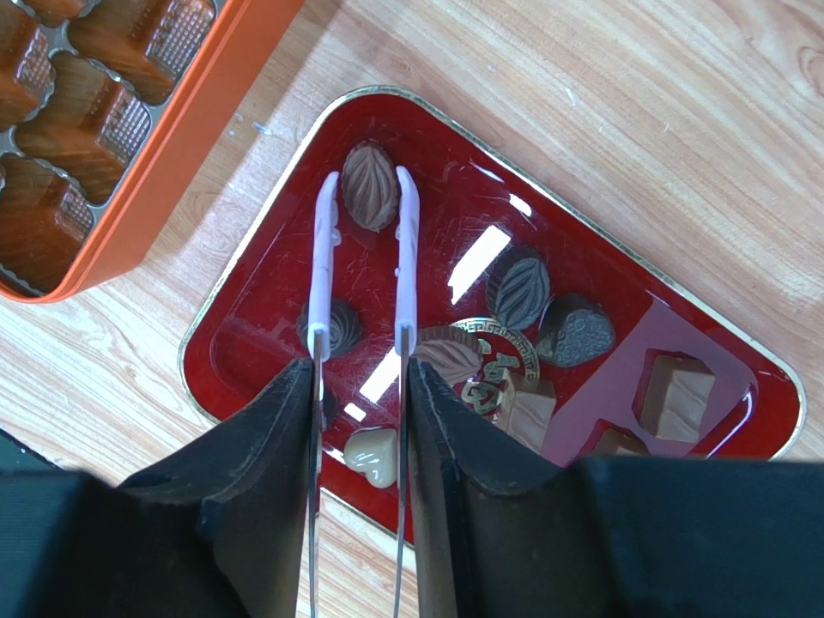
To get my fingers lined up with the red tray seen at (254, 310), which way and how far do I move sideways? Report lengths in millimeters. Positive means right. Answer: -47
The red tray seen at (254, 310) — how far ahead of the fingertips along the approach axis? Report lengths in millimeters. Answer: 80
